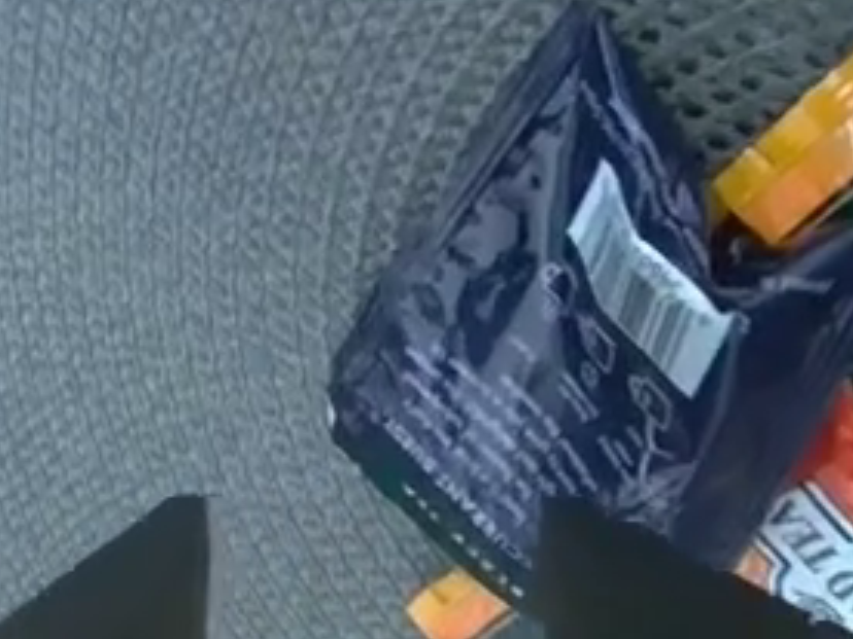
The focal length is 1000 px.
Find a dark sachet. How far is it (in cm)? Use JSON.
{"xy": [560, 365], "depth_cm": 12.9}
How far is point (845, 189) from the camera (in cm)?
11.7
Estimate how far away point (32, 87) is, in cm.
17.3
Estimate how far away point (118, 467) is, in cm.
19.3
